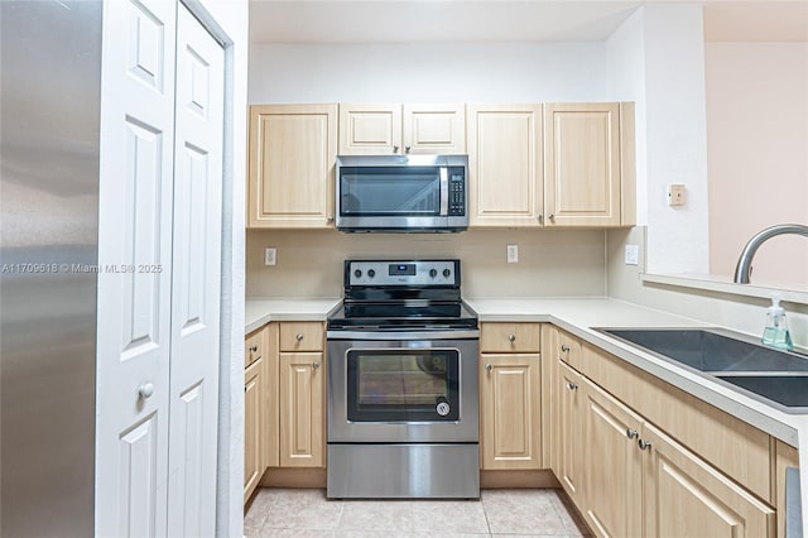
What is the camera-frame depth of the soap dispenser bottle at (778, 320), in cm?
133.3
